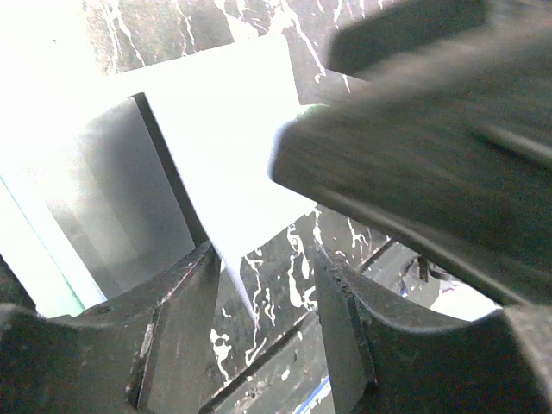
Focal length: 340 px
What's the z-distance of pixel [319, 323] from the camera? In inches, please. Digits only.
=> 10.3
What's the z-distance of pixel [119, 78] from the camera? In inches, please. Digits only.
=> 5.3
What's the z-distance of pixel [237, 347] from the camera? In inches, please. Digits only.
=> 7.9
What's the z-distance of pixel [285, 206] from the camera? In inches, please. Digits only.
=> 8.3
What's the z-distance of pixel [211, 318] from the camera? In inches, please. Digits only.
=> 5.2
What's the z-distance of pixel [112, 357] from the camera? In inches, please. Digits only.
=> 2.0
